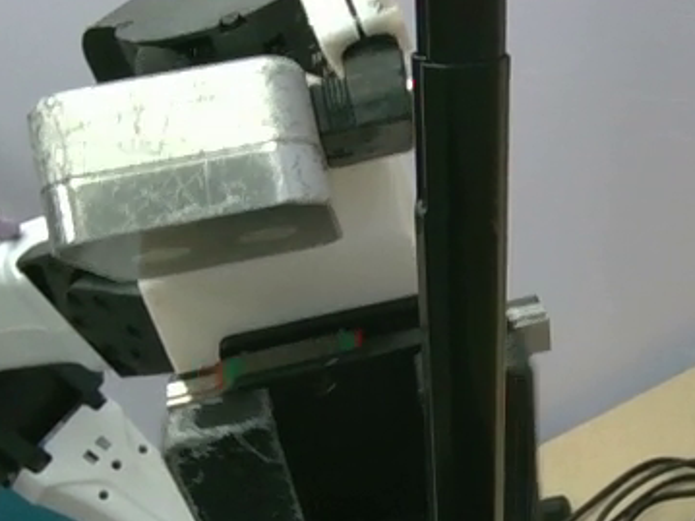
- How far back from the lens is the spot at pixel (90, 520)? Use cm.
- About 50.5 centimeters
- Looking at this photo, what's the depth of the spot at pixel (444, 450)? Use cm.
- About 9.2 centimeters
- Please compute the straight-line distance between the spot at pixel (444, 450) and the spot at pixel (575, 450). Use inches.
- About 27.3 inches
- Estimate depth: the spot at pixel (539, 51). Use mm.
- About 648 millimeters
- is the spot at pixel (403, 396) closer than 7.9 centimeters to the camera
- No
